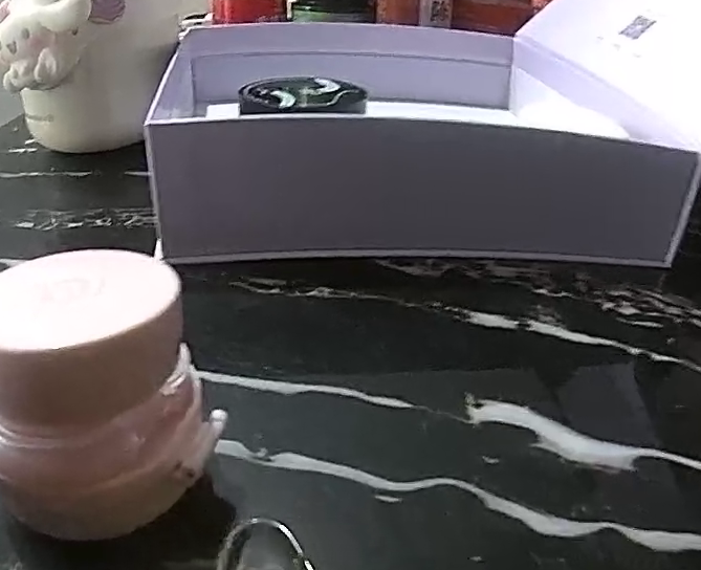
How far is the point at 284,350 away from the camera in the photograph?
0.20 m

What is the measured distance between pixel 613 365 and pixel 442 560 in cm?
10.6

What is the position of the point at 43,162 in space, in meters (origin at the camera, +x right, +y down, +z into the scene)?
(-0.178, -0.082, 0.352)

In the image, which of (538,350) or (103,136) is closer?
(538,350)

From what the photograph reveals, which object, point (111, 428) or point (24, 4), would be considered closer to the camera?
point (111, 428)

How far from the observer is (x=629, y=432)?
182 mm

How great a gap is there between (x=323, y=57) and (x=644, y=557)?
369mm

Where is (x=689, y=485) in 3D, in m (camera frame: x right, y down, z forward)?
(0.101, 0.052, 0.165)

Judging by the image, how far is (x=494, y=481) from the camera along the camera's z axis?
0.16m

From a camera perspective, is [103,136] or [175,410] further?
[103,136]

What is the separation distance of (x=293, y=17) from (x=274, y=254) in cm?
37.1

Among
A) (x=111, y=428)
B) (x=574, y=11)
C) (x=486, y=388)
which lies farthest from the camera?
(x=574, y=11)

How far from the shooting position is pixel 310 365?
197 mm

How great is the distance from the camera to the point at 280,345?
205mm

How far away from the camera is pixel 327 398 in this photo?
18.4 centimetres

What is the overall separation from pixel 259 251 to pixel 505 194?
0.322 ft

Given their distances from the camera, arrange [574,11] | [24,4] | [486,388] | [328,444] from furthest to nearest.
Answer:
[574,11] > [24,4] > [486,388] > [328,444]

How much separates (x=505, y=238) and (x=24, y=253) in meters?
0.20

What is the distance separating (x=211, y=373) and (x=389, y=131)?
0.349ft

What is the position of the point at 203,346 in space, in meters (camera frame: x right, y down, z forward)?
(-0.047, 0.019, 0.203)

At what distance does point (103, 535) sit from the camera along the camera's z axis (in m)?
0.13

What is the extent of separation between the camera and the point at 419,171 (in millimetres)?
238

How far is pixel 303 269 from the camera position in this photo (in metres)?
0.24
